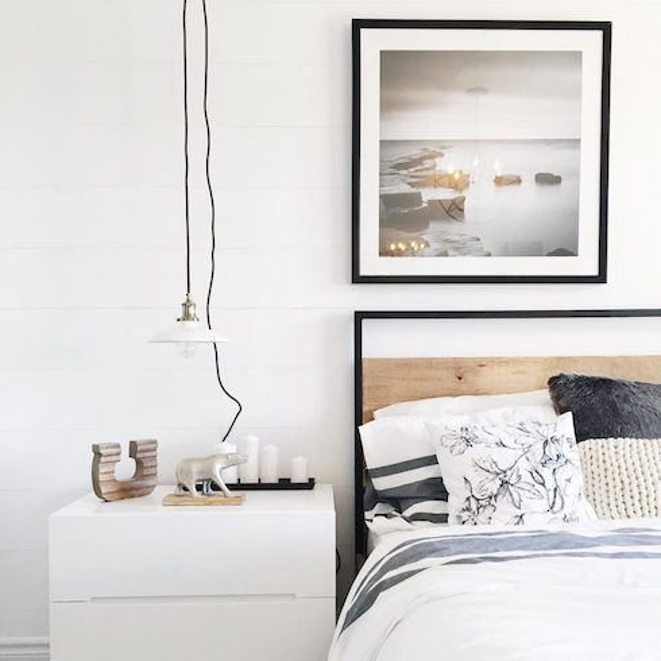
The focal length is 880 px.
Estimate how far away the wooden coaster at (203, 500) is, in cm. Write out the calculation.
Opposite edges: (162, 500), (243, 499)
True span: about 21.8 cm
Span in the image = sqrt((243 - 162)^2 + (500 - 499)^2) = 81 px
Depth = focal length * true span / span in the image = 880 * 21.8 / 81 = 236.8 cm
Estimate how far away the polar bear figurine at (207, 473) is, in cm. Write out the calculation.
Opposite edges: (179, 462), (244, 462)
True span: about 17.9 cm
Span in the image = 244 - 179 = 65 px
Depth = focal length * true span / span in the image = 880 * 17.9 / 65 = 242.3 cm
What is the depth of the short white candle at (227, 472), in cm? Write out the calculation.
Opposite edges: (225, 441), (226, 484)
True span: about 12.4 cm
Span in the image = sqrt((226 - 225)^2 + (484 - 441)^2) = 43 px
Depth = focal length * true span / span in the image = 880 * 12.4 / 43 = 253.8 cm
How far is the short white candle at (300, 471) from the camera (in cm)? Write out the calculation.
Opposite edges: (300, 455), (300, 483)
True span: about 8.2 cm
Span in the image = 483 - 455 = 28 px
Depth = focal length * true span / span in the image = 880 * 8.2 / 28 = 257.7 cm
